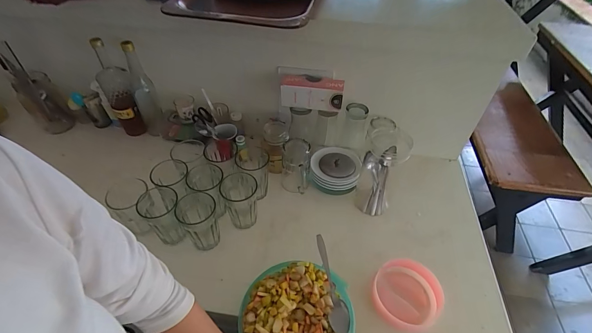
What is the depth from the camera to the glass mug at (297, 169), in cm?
76.0
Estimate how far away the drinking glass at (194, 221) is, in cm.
64.3
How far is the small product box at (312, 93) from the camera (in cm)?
75.2
